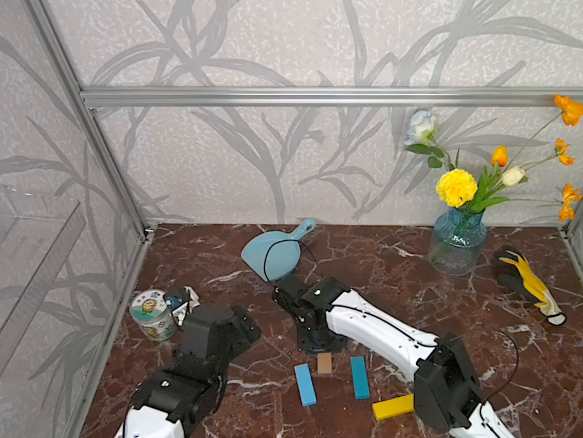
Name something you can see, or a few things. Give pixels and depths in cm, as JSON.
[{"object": "yellow and orange artificial flowers", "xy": [458, 186], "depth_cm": 89.0}]
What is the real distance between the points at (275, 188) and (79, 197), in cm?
45.1
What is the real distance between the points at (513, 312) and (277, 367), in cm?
56.2
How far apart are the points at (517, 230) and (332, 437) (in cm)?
75.3
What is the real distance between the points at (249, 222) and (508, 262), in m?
0.69
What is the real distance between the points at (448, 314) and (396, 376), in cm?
21.1
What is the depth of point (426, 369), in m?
0.63
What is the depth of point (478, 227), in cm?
104.9
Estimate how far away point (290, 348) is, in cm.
100.5
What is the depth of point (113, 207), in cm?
114.8
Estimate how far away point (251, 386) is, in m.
0.94
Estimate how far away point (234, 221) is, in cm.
127.2
